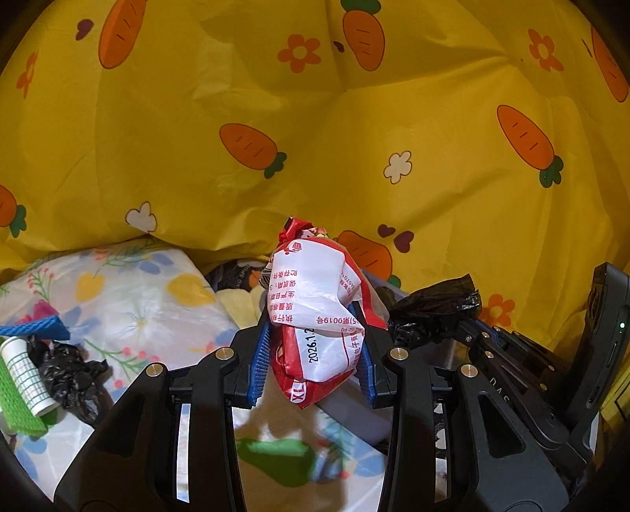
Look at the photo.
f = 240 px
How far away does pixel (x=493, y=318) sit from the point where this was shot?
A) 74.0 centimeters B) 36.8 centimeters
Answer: B
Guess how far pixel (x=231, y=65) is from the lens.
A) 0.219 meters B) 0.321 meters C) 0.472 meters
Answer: B
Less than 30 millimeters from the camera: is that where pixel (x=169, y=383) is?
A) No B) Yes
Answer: A
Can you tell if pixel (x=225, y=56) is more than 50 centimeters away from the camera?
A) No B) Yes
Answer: A
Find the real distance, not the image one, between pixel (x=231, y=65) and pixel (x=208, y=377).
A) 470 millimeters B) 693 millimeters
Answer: A
